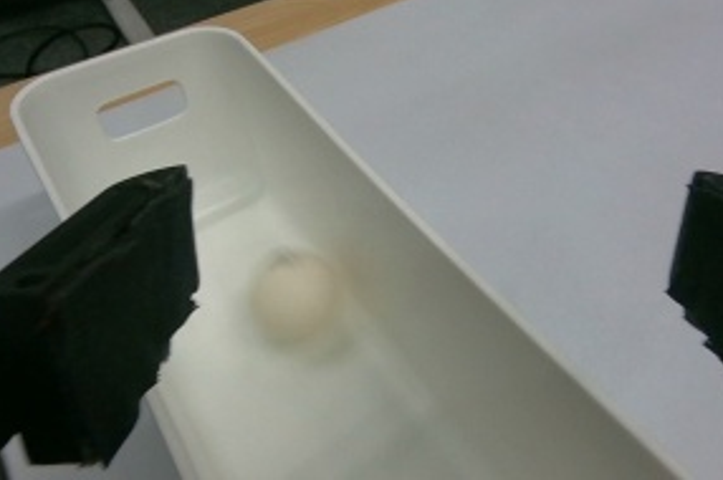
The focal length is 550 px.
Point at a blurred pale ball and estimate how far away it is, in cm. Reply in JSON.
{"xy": [294, 294], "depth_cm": 25.0}
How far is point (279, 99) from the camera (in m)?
0.237
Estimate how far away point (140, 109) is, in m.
0.351
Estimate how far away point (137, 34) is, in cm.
149.6
